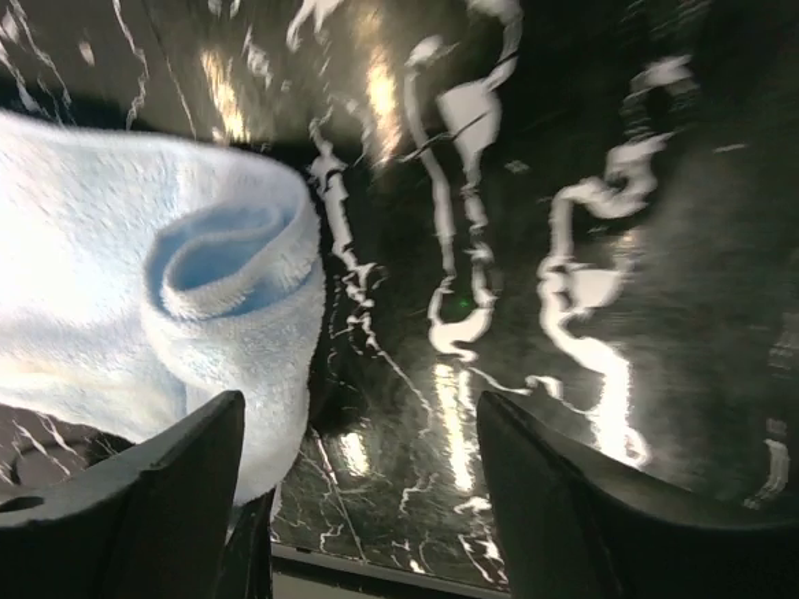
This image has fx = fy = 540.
Query: The towel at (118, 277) - right of the hand or not?
Result: no
Query: In the approach direction, what's the distance between the fingertips and the towel? I need it in cm.
Result: approximately 7.3cm
